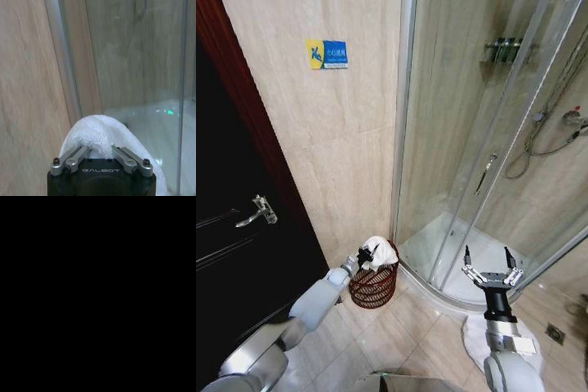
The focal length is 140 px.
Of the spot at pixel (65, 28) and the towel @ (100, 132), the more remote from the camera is the spot at pixel (65, 28).
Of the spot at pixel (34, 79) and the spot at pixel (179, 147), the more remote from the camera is the spot at pixel (179, 147).
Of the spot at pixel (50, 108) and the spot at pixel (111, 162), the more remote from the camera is the spot at pixel (50, 108).
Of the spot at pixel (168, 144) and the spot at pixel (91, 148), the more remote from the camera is the spot at pixel (168, 144).
